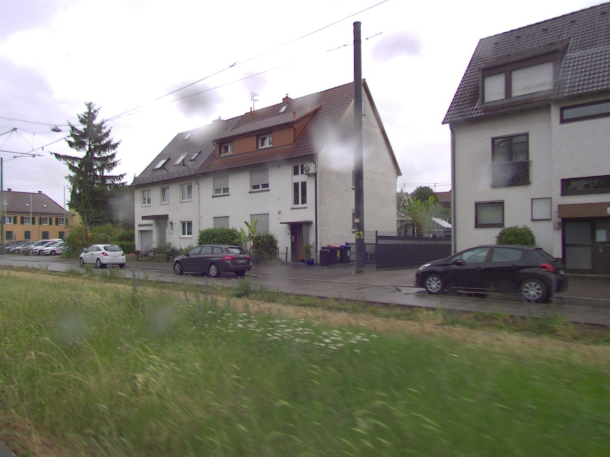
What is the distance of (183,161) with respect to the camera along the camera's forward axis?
35.7 metres

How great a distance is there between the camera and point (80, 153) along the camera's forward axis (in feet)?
134

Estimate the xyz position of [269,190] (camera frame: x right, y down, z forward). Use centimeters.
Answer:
(-233, -235, 2754)

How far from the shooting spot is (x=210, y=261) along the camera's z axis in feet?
62.5

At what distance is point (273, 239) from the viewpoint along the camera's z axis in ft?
83.1

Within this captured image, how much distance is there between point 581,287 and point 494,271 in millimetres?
4307

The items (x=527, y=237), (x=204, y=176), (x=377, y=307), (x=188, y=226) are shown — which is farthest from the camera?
(x=188, y=226)

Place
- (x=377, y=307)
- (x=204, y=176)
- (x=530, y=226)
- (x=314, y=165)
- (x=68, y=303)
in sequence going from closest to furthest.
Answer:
(x=68, y=303), (x=377, y=307), (x=530, y=226), (x=314, y=165), (x=204, y=176)

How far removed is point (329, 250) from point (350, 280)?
6581mm

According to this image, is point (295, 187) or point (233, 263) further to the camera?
point (295, 187)

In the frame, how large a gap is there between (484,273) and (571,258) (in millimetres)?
7571

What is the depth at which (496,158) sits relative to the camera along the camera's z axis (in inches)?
779

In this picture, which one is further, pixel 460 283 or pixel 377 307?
pixel 460 283

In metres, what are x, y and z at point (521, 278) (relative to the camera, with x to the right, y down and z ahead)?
(5.56, 1.25, 11.49)

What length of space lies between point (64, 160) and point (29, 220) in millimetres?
45462

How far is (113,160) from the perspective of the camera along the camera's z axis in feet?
133

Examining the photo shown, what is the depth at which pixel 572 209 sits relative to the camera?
1680 cm

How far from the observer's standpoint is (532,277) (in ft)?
37.5

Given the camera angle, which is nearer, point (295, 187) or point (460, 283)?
point (460, 283)

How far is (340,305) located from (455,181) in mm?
12935

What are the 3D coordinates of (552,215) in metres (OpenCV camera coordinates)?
(9.95, -0.51, 18.08)

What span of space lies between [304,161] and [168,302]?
57.7 feet

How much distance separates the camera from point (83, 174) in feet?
131
